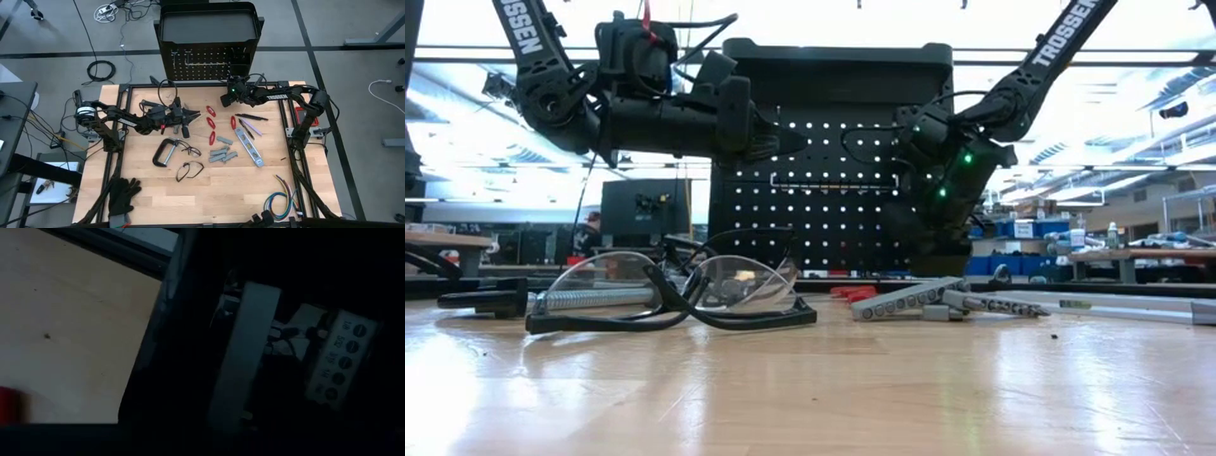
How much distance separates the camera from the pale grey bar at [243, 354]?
Looks like 8.2 centimetres.
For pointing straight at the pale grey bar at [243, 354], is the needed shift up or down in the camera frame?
Shift up, then it points at the pale grey bar at [243, 354].
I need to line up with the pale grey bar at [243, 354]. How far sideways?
0.6 centimetres to the right or so.
